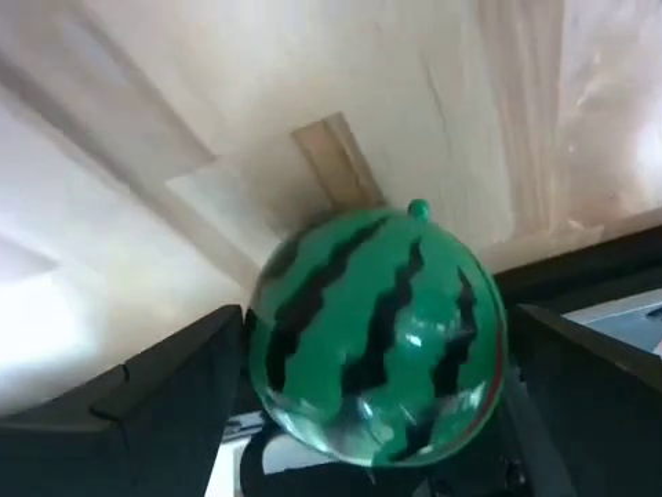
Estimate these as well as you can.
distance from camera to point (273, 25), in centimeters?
Close to 7.4 cm.
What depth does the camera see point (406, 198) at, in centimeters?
It's roughly 11.8 cm from the lens.
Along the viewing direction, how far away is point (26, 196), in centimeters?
10.1 cm or so.
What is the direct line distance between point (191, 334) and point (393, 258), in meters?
About 0.042 m.
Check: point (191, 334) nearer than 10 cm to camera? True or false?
true
